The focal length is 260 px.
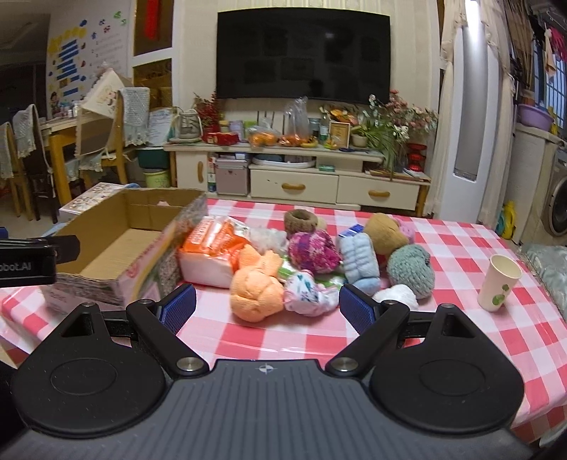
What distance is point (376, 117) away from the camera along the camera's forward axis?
1.427 m

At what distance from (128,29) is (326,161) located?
1.938 metres

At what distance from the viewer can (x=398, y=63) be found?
1.304 m

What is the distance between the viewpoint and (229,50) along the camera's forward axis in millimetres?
1431

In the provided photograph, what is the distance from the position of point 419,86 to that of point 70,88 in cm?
302.3

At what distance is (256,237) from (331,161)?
1.175 metres

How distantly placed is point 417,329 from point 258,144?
1.419m

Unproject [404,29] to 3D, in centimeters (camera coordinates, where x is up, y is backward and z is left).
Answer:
(127.4, -118.9, -87.4)

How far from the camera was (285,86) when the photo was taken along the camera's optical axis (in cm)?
148.7

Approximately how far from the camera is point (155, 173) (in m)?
1.672

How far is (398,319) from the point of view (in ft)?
0.248

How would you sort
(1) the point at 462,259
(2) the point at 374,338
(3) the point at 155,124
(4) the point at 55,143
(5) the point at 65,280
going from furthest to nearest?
1. (3) the point at 155,124
2. (4) the point at 55,143
3. (1) the point at 462,259
4. (5) the point at 65,280
5. (2) the point at 374,338

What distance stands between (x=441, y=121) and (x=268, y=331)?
152.3cm

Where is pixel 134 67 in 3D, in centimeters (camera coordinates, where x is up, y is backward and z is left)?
(125.3, -162.0, 108.5)

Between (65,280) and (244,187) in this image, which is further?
(244,187)

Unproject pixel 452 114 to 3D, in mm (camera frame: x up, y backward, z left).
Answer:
(610, -1102, -1005)

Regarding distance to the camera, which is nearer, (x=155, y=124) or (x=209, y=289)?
(x=209, y=289)

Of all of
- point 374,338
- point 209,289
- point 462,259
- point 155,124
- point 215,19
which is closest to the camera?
point 374,338

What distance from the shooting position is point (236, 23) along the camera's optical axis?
4.402 feet

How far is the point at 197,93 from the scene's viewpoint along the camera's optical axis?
1639 millimetres

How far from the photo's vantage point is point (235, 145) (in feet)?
4.886

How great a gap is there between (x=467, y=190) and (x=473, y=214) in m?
0.158

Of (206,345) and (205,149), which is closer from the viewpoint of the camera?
(206,345)
